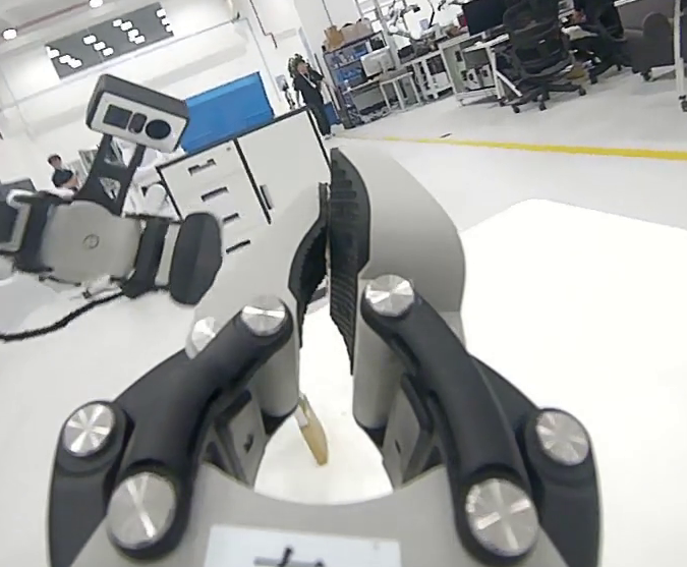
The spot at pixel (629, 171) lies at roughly 2.30 metres from the camera.
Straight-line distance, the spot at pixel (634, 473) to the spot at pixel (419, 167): 3.91 metres.
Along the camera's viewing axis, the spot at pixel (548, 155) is 2.99 metres out.
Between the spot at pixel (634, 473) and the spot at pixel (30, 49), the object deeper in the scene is the spot at pixel (30, 49).
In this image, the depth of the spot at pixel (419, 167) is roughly 4.01 metres.
